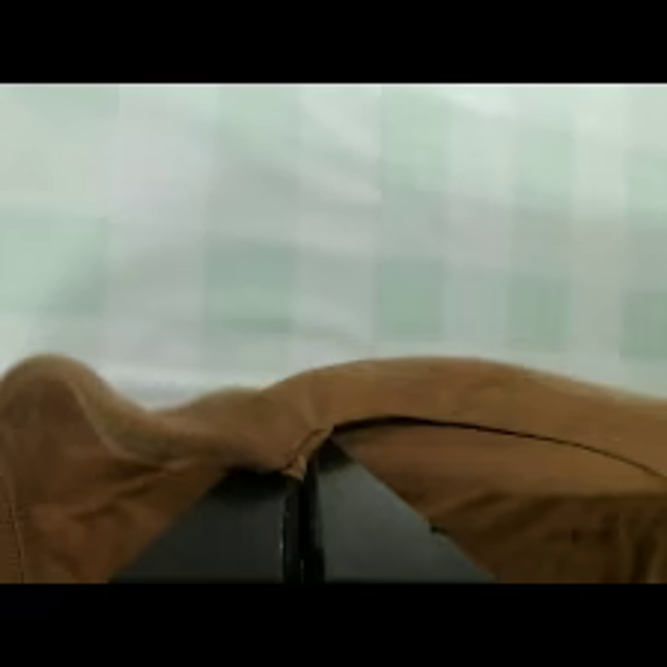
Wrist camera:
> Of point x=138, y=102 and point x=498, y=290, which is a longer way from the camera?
point x=498, y=290
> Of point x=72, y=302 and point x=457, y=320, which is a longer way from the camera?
point x=457, y=320
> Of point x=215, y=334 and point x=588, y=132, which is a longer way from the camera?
point x=588, y=132
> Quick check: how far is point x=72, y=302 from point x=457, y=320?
6.9 inches
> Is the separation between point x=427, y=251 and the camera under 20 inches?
yes
